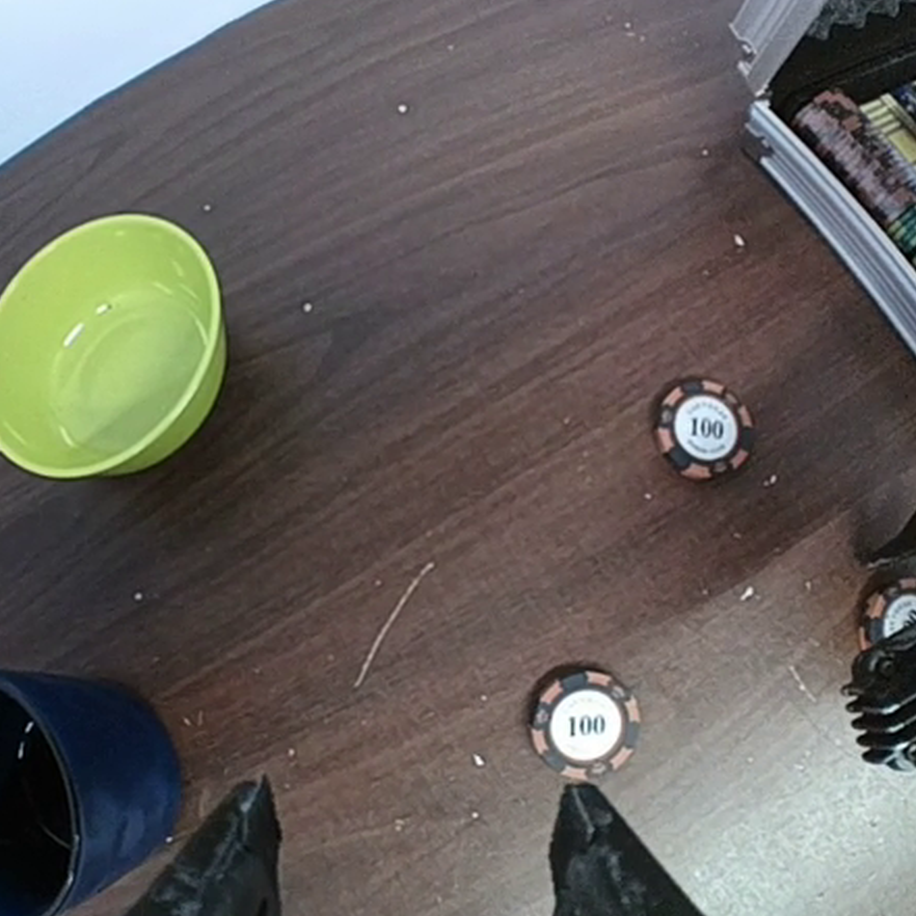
What is the lateral distance, with direction, from the gripper tips to the dark blue cylindrical mug at (129,773), in millimeters?
Answer:
Something like 97 mm left.
How far is the dark blue cylindrical mug at (129,773) in front of your fingers, counting only the direction they point, in millimeters?
Answer:
About 83 mm along the axis.
